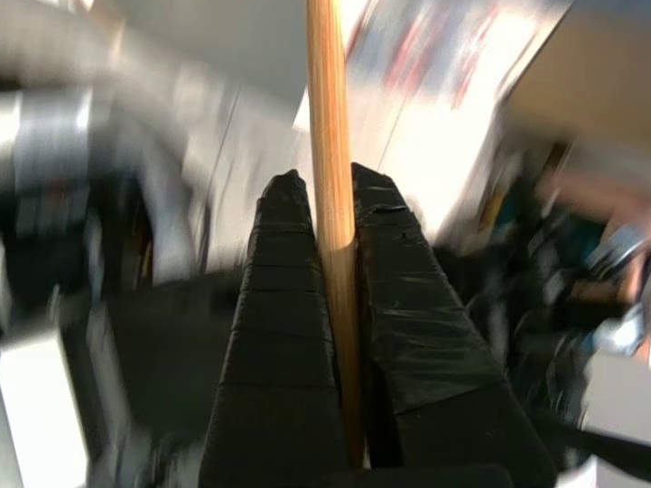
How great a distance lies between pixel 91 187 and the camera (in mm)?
805

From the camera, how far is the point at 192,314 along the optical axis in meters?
0.53

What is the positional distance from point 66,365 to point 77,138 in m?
0.37

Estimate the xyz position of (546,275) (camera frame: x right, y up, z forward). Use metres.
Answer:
(0.230, -0.033, 0.643)

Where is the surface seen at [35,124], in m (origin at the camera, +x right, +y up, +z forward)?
(-0.368, 0.150, 0.705)

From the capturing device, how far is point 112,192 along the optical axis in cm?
83.8

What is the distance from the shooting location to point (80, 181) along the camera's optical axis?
2.584ft

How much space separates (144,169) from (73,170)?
11.4 cm

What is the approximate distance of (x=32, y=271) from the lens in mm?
844

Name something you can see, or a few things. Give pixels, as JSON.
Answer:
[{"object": "chopstick", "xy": [325, 68]}]

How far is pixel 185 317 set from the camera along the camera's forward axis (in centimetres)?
52.3

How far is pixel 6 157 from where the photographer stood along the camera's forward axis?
70.0 cm

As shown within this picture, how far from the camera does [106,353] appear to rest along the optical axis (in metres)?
0.52
